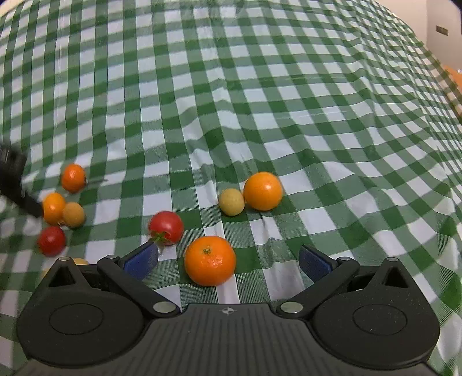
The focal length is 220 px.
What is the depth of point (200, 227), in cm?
20.2
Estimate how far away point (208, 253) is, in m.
0.146
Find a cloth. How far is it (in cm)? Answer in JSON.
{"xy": [170, 101], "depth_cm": 32.5}
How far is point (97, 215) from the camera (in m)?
0.208
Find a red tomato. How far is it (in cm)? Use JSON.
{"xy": [166, 225], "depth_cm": 17.6}
